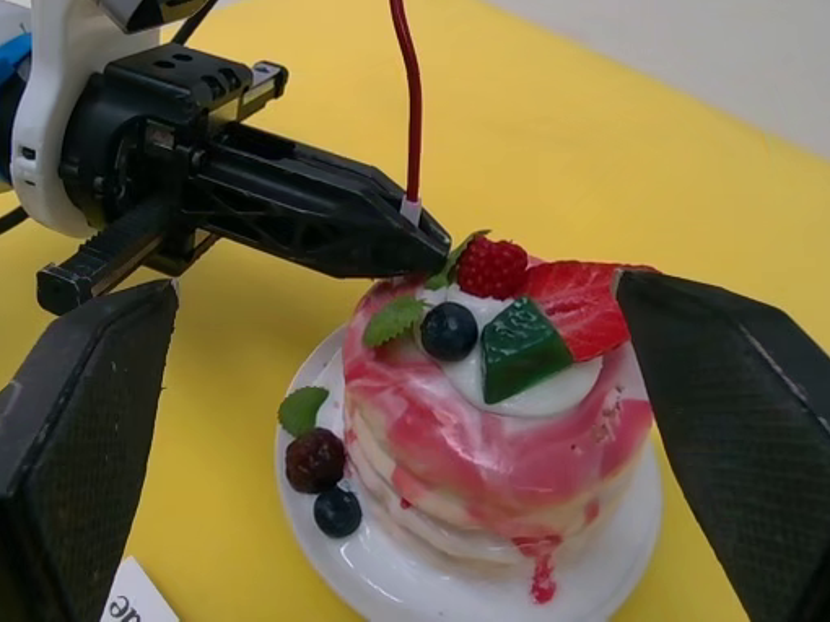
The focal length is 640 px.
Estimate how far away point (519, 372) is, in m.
0.150
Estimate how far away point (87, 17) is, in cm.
16.4
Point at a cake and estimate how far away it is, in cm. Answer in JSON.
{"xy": [498, 417], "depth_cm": 15.4}
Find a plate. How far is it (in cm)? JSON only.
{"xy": [380, 573], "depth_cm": 18.2}
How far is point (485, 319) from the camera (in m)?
0.160
